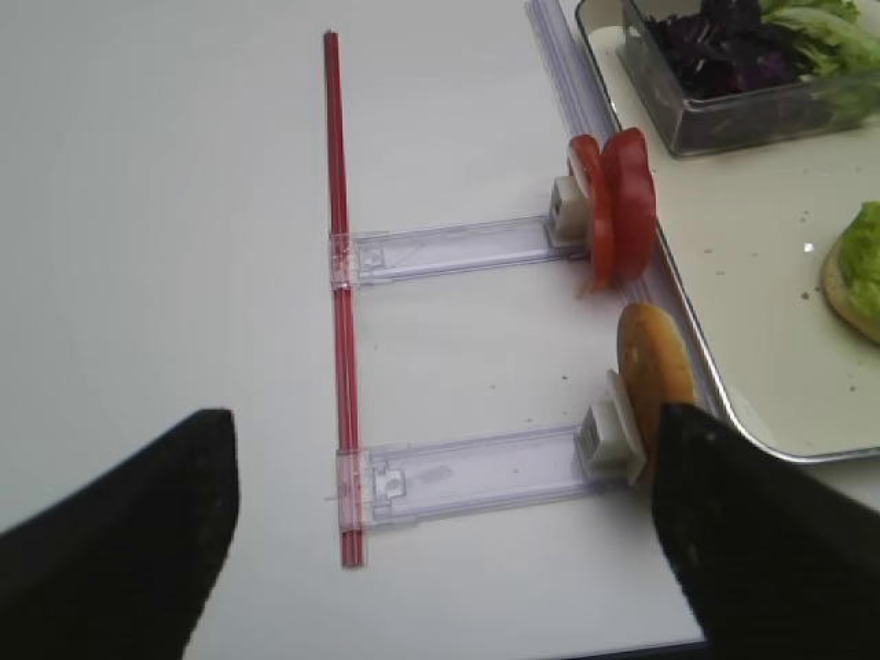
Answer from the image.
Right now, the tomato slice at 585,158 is 28 cm from the gripper tips.
